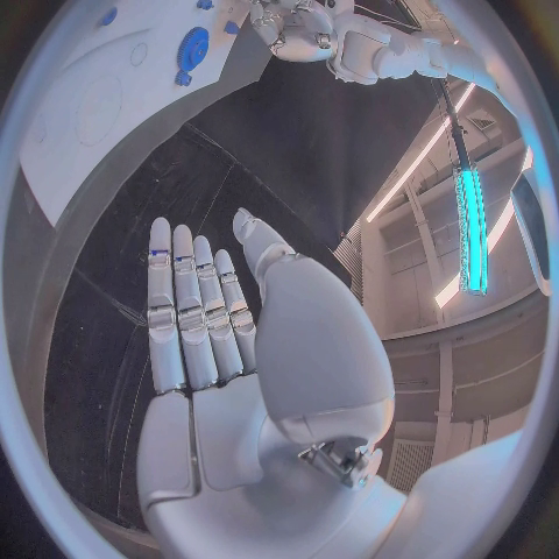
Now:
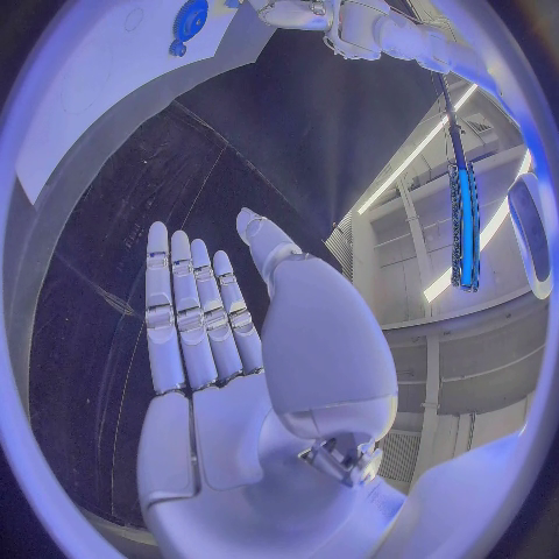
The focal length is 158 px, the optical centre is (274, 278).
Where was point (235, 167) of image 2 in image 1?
[244, 182]
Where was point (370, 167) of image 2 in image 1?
[376, 174]
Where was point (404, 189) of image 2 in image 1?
[412, 194]
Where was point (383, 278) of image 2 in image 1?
[394, 286]
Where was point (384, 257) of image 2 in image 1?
[395, 264]
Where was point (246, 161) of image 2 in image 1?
[254, 176]
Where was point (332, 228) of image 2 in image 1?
[341, 238]
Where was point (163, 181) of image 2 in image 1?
[175, 198]
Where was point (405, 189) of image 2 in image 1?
[413, 193]
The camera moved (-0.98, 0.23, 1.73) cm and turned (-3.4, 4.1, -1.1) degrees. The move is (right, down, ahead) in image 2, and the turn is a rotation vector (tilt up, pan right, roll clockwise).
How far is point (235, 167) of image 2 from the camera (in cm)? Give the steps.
Match in image 1: (244, 182)
Lens distortion: too large to triangulate
Depth by eye: about 80.8 cm
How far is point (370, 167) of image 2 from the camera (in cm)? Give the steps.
Match in image 1: (376, 174)
Lens distortion: too large to triangulate
Depth by eye: about 97.5 cm
